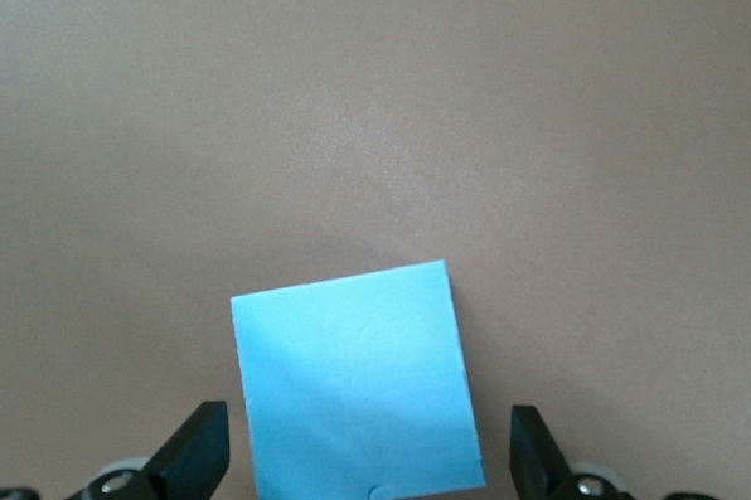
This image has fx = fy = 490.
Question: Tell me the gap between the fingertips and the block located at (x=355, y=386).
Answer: 1.6 in

